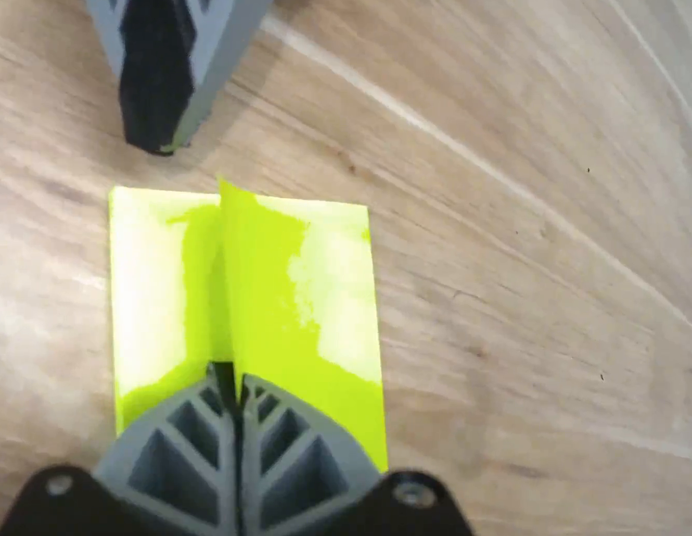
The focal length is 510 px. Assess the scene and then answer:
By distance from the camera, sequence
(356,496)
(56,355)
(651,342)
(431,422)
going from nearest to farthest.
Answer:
(356,496)
(56,355)
(431,422)
(651,342)

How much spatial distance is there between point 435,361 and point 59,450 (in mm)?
118

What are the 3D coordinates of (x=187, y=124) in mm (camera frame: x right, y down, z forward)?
(-30, -28, 94)

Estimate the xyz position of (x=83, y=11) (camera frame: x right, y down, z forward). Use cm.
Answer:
(-6.1, -6.2, 10.5)

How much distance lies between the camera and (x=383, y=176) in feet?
0.545

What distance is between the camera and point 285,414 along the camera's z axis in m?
0.092

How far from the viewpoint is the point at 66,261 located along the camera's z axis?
9.8 cm

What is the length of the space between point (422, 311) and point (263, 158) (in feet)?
0.240

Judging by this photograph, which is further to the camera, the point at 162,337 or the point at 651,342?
the point at 651,342

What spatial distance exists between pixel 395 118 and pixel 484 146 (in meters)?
0.050

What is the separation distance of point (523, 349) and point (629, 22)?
0.979ft

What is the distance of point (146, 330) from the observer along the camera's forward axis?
10.9 cm

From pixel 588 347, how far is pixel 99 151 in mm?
227

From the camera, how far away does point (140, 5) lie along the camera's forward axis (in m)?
0.082

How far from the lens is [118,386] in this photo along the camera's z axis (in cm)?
10.3

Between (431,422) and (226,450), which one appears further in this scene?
(431,422)

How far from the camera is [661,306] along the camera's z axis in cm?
31.8

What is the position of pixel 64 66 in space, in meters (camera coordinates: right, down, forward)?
(-0.062, -0.046, 0.101)

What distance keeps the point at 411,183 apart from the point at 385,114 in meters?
0.025

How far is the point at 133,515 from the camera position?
68 millimetres

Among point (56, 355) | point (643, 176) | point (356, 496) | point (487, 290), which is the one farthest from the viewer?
point (643, 176)

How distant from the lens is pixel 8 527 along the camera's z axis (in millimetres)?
59

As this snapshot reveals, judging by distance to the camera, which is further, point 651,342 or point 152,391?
point 651,342
